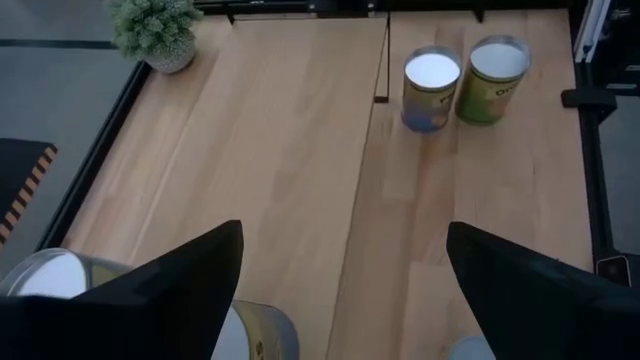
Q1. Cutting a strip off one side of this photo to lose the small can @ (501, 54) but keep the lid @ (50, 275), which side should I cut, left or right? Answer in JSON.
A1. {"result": "right"}

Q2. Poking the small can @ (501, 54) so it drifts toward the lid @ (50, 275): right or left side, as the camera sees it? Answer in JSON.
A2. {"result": "right"}

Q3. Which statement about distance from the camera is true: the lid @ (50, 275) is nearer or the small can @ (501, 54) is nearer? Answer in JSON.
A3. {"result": "the lid is nearer"}

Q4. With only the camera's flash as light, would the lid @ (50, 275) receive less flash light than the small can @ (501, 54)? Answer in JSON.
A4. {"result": "no"}

